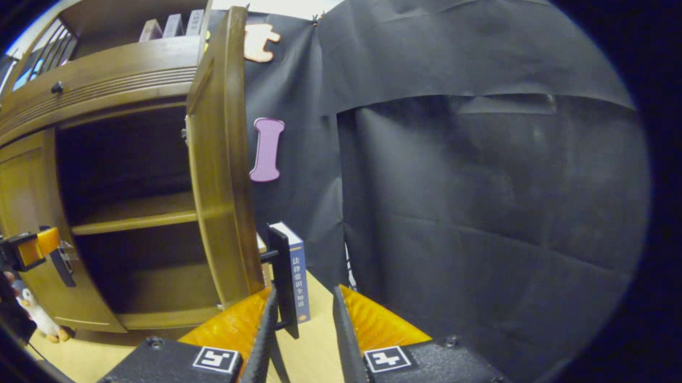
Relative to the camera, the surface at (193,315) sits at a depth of 0.407 metres.
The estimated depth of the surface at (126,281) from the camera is 0.434 metres.
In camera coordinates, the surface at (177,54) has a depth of 0.262 metres.
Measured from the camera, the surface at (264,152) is 0.991 metres away.
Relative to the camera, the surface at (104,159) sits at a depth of 0.433 metres.
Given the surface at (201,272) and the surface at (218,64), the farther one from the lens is the surface at (201,272).
